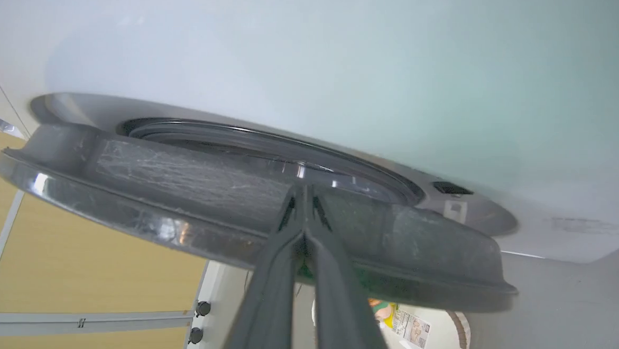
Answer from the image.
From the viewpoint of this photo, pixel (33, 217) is 76.5 cm away.
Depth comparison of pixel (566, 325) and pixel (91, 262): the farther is pixel (91, 262).
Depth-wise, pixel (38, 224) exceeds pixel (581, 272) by 31.5 cm.
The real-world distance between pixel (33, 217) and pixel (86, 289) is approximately 31.5 cm.
